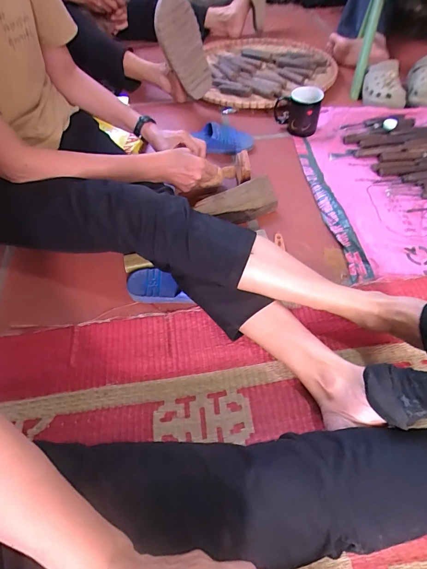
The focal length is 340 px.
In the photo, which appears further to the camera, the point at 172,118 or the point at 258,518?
the point at 172,118

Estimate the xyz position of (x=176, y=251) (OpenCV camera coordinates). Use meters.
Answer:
(-0.054, -0.049, 0.502)

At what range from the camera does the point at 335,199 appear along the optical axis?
72.3 centimetres

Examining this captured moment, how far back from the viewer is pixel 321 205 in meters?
0.728

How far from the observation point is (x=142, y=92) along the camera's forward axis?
1027mm

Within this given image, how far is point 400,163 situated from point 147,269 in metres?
0.619

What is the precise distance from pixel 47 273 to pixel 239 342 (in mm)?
397

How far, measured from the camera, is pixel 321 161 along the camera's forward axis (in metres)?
0.820

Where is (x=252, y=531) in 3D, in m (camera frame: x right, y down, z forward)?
(0.037, 0.239, 0.332)

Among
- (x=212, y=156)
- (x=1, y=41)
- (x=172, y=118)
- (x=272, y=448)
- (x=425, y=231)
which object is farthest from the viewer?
(x=172, y=118)

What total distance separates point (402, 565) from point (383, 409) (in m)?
0.174

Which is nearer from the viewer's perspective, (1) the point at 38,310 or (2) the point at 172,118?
(1) the point at 38,310

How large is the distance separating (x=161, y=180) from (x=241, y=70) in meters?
0.687

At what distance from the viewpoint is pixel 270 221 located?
0.735 meters

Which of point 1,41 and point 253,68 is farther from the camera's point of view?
point 253,68

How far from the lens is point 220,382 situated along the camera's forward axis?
52.9 centimetres

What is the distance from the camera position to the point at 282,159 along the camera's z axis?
84.5 centimetres

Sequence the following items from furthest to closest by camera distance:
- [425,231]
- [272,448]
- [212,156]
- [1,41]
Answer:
[212,156] → [425,231] → [1,41] → [272,448]

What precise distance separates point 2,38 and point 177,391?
59.4 cm

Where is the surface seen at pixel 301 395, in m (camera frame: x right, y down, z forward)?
(0.132, 0.166, 0.511)

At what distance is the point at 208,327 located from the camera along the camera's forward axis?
58.4 cm

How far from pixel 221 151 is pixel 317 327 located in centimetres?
51.7

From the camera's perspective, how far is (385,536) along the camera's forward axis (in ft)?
1.201
